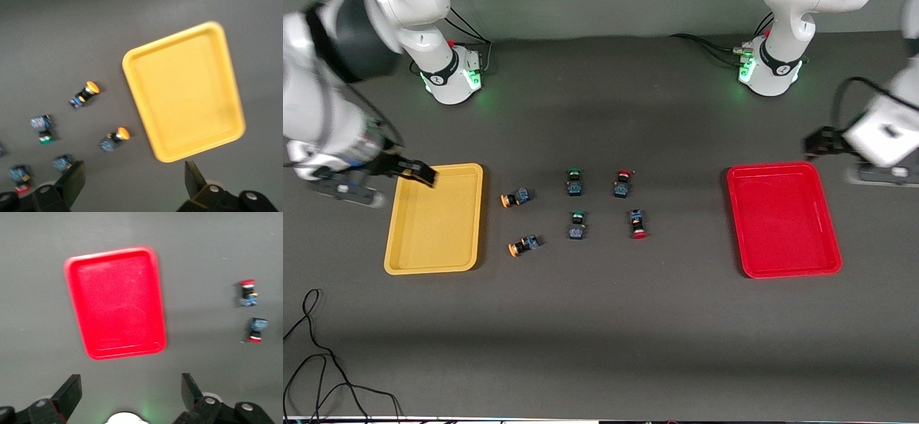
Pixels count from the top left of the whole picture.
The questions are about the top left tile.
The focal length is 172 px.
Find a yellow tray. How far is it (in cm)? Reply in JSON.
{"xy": [186, 88], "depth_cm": 47.9}
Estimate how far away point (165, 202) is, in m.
0.57
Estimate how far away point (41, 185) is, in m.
0.54
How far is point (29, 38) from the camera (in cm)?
43.8
